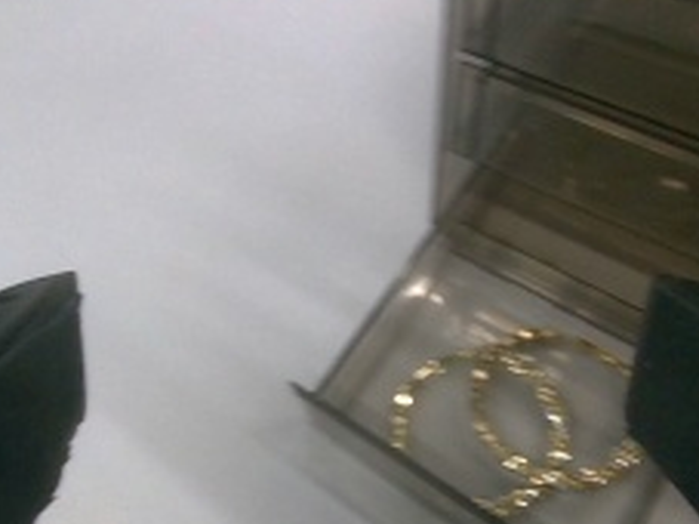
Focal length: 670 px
The real-world distance between the spot at pixel (568, 448) and the spot at pixel (543, 13) is approximately 11 cm.
The real-world distance between the spot at pixel (180, 294) and the spot at pixel (41, 66) is approximately 14 cm.
The real-world distance between the spot at pixel (494, 121) and the spot at pixel (592, 466) is approximately 9 cm.
Measured from the camera, the spot at pixel (543, 13) is 13 cm away.
In this photo, of the spot at pixel (29, 426) and the spot at pixel (592, 466), the more distant one is the spot at pixel (592, 466).
Between the spot at pixel (494, 121) and the spot at pixel (180, 294), the more distant from the lens is the spot at pixel (180, 294).
